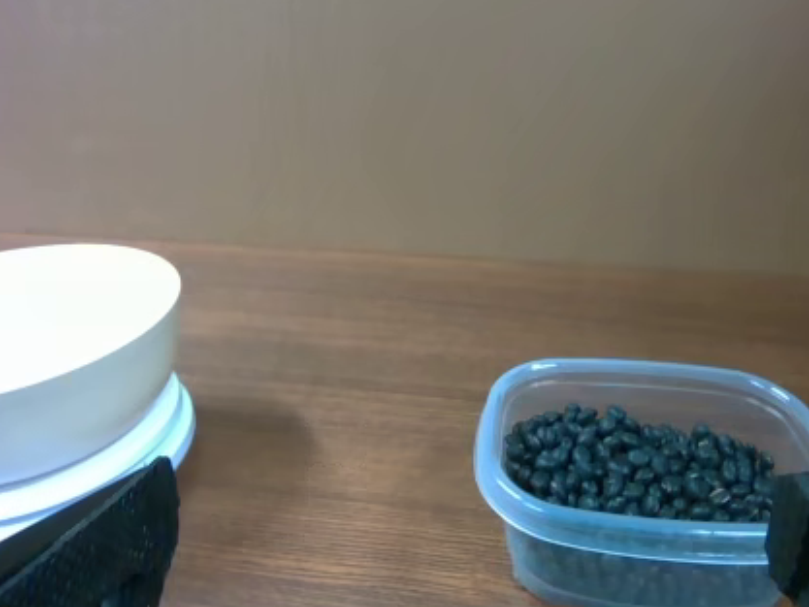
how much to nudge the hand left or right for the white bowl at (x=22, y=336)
29 cm left
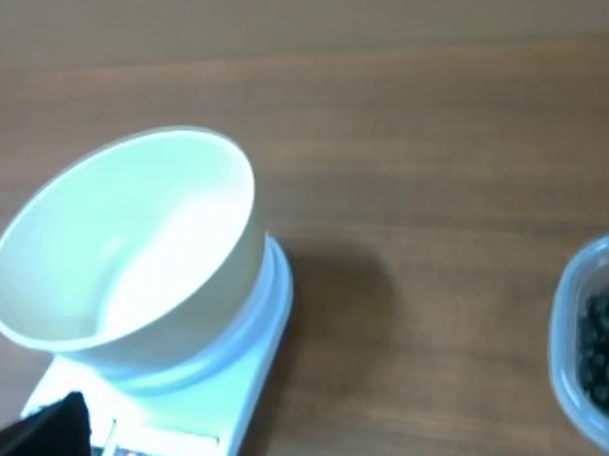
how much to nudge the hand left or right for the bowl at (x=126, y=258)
18 cm left
